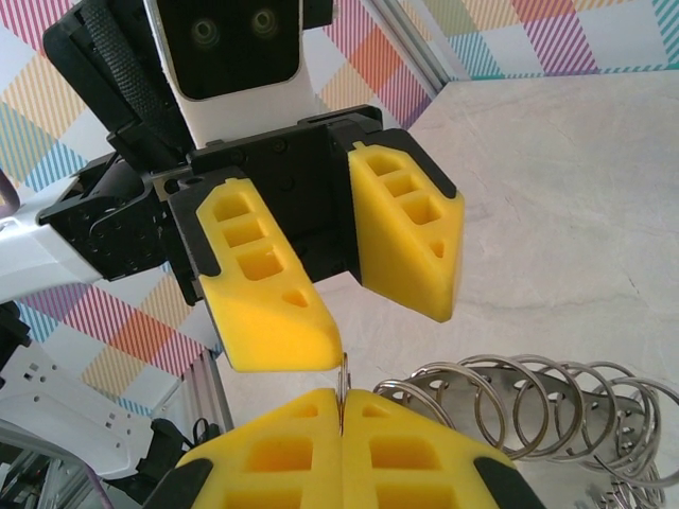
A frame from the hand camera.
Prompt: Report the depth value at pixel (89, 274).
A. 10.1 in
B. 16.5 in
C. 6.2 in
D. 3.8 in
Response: A. 10.1 in

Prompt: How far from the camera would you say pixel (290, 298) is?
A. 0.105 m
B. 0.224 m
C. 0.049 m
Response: A. 0.105 m

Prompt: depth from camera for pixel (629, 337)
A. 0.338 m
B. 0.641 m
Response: A. 0.338 m

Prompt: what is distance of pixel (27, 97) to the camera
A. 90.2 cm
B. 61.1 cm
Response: B. 61.1 cm

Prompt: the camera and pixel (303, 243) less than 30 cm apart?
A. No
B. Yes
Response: B. Yes

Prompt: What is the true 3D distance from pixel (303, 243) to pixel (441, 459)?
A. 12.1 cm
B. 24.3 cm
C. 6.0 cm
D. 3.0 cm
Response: A. 12.1 cm

